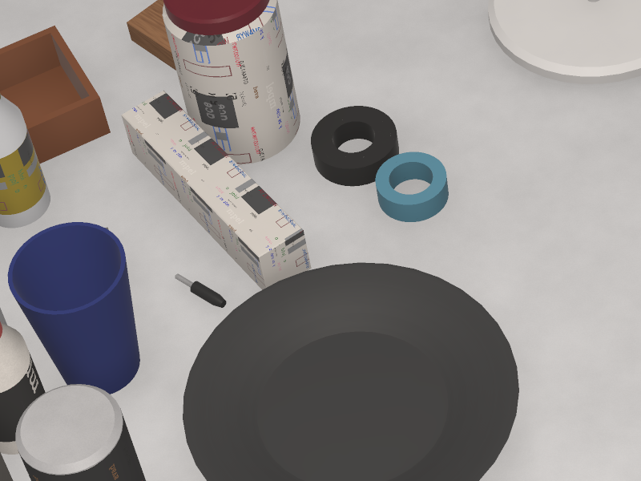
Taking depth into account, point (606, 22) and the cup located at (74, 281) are 0.46m apart.
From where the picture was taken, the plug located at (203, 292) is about 1.36m away.
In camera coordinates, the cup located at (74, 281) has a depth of 1.32m.
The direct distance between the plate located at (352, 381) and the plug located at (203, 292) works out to 0.14m.
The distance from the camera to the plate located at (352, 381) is 1.30m.
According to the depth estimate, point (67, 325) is 1.25m from the camera.
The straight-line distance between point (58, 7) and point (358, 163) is 0.34m.
